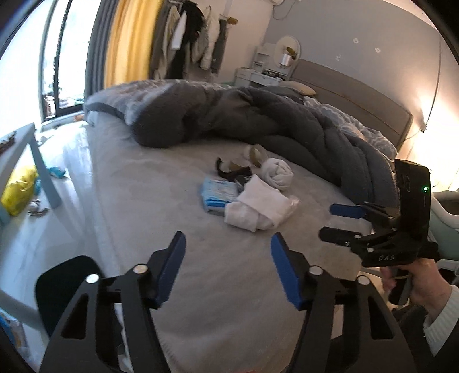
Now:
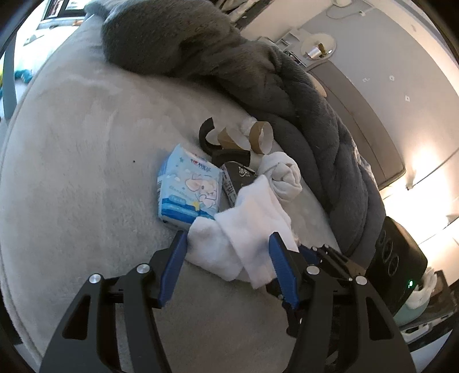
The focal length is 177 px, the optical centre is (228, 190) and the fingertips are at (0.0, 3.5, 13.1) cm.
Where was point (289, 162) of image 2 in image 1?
[276, 162]
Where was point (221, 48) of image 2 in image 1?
[207, 109]
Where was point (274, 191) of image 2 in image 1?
[274, 183]
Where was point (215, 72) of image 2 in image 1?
[211, 128]
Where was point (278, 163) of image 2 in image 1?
[269, 165]
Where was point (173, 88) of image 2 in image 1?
[191, 148]
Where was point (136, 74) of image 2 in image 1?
[164, 148]
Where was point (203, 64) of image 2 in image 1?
[201, 127]
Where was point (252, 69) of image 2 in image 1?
[232, 114]
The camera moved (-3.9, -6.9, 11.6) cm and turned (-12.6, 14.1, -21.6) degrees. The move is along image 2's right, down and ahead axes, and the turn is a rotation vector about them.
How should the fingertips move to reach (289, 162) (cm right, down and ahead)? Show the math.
In image 1: (276, 162)
Lens distortion: small
With the camera's turn undone = (276, 162) rotated by (12.6, -14.1, 21.6) degrees = (248, 135)
Parallax in x = 248 - 289 = -41 px
Pixels from centre = 248 - 228 = 20 px
Depth = (focal length * move right - pixels from centre * move ahead) / parallax = (177 * (-3.9) - 20 * 11.6) / (-41) = (-690.3 - 232) / (-41) = -922.3 / (-41) = 22.5 cm
Right of the camera ≈ 8.1 cm
Down from the camera ≈ -3.7 cm
Offset = (right, down, depth) - fingertips = (8.1, -3.7, 22.5) - (0.0, 3.5, 13.1) = (8.1, -7.2, 9.4) cm
Between the fingers? no
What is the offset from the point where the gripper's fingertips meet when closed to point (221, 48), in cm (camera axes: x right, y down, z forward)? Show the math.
In image 1: (207, 109)
Lens distortion: too large to triangulate
Depth by eye ≈ 19.7 cm
Right of the camera ≈ -1.0 cm
Down from the camera ≈ -20.9 cm
Offset = (right, down, depth) - fingertips = (-1.0, -20.9, 19.7) - (0.0, 3.5, 13.1) = (-1.0, -24.4, 6.6) cm
Between the fingers? no
